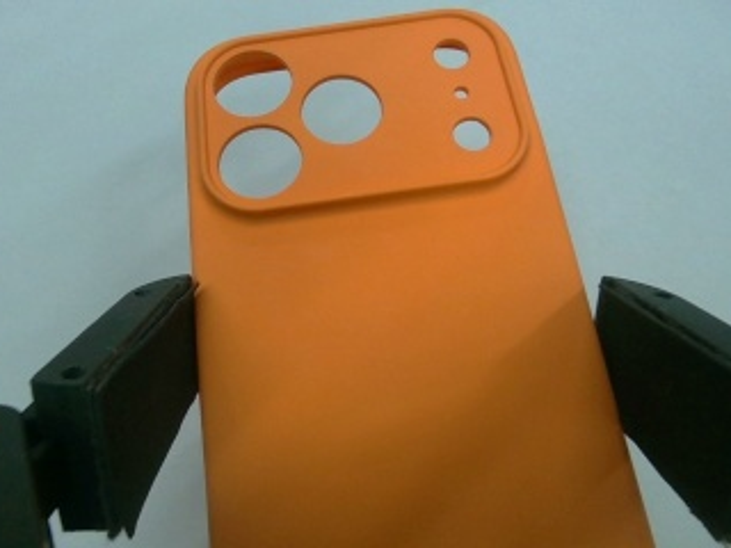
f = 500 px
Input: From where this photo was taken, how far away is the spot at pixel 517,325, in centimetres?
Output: 8.5
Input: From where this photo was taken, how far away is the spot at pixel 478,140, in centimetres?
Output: 18.4
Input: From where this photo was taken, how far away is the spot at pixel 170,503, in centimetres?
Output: 13.4
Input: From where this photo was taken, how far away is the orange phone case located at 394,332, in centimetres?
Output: 8.4
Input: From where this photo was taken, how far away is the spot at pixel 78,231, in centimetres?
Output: 16.4
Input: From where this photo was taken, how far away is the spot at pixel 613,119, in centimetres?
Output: 19.0
